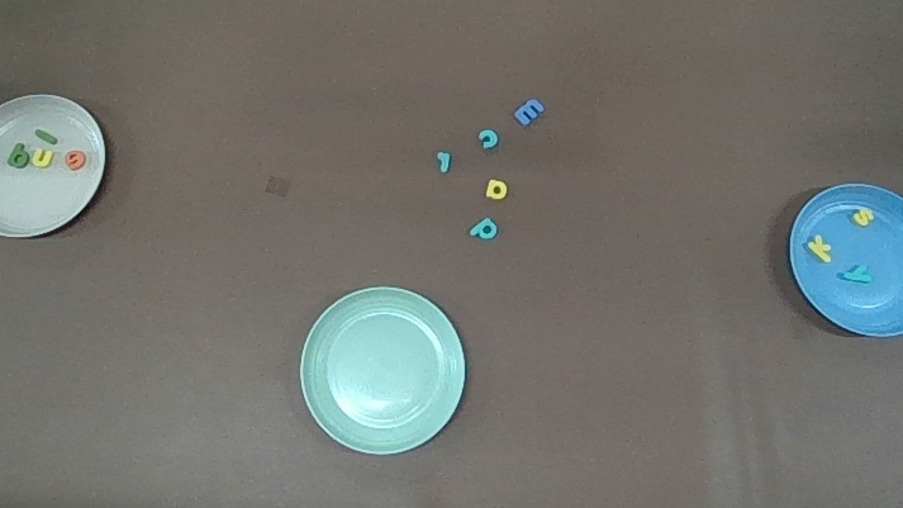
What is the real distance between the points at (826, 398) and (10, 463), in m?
0.999
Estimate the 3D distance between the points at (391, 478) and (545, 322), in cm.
26.9
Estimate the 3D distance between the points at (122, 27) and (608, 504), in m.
0.908
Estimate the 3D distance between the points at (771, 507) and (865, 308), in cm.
28.1
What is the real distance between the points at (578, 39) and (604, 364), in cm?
45.5
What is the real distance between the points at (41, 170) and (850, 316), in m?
1.070
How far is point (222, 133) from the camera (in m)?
1.138
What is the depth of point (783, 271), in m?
1.070
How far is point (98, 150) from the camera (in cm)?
111.4
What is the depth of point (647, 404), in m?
1.018
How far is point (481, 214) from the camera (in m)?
1.093
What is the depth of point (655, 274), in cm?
106.9
